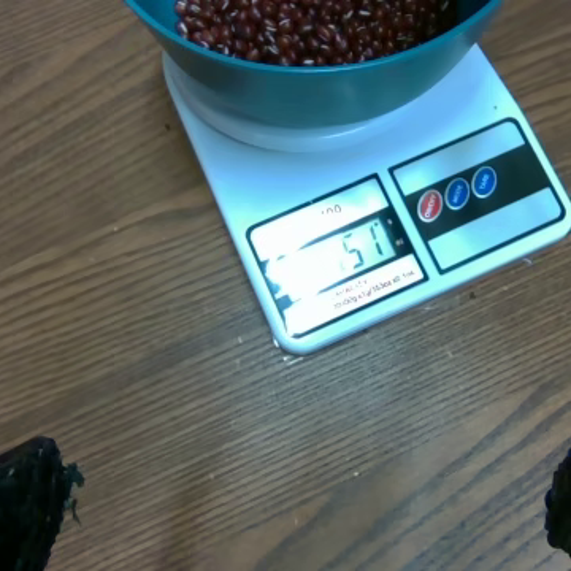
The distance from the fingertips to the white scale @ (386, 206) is 163 millimetres.
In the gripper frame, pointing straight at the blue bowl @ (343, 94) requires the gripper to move up.
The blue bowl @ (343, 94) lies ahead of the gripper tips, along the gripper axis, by 120 millimetres.
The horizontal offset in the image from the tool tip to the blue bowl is 9 millimetres right.
